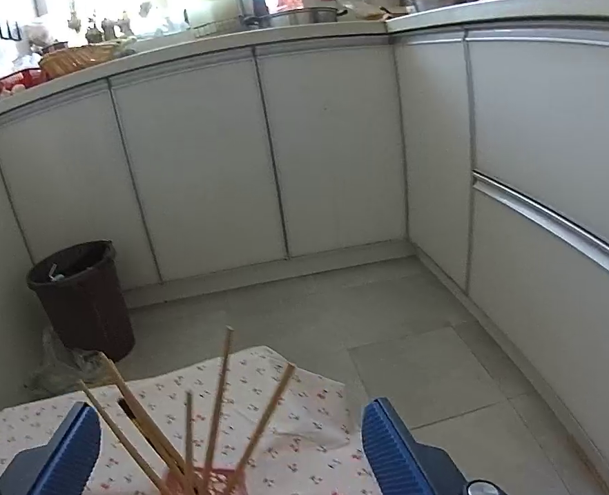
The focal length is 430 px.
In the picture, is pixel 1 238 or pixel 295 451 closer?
pixel 295 451

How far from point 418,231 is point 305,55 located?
0.624 m

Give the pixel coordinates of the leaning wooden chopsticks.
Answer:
[213, 438]

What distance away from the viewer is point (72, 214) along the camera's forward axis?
3.710 feet

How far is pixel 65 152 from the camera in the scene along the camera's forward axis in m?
1.060

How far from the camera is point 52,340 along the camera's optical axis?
982 mm

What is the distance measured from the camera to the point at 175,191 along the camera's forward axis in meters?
1.182

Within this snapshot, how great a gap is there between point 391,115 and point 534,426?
91.7 centimetres

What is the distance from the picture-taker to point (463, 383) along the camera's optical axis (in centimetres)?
89.0

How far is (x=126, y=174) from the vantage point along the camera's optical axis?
112.9cm

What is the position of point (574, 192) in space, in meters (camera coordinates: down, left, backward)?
(-0.103, -0.453, -0.602)

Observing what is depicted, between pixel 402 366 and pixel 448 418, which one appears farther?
pixel 402 366

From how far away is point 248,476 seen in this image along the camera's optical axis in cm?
42.9

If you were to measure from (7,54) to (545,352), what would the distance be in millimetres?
1786

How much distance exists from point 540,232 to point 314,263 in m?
0.789

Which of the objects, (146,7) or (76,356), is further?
(146,7)

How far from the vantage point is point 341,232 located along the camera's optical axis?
1350 mm

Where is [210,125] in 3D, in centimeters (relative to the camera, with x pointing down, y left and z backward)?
(-34.2, 24.9, -113.4)
